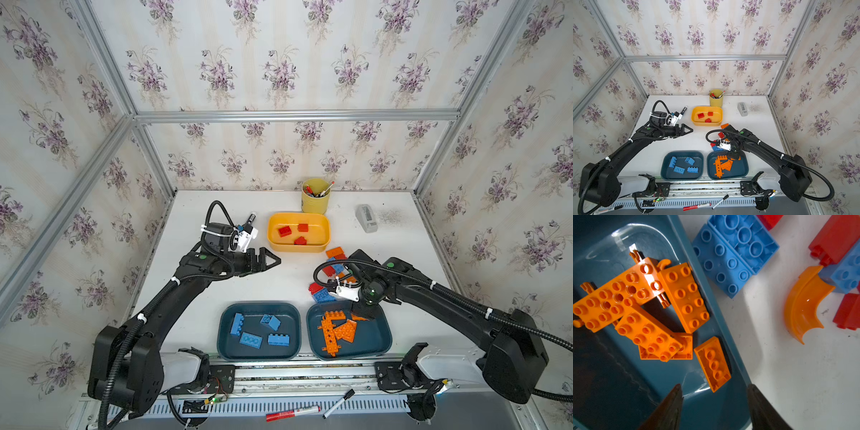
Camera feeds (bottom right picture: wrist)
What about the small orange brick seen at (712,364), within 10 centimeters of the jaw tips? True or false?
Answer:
true
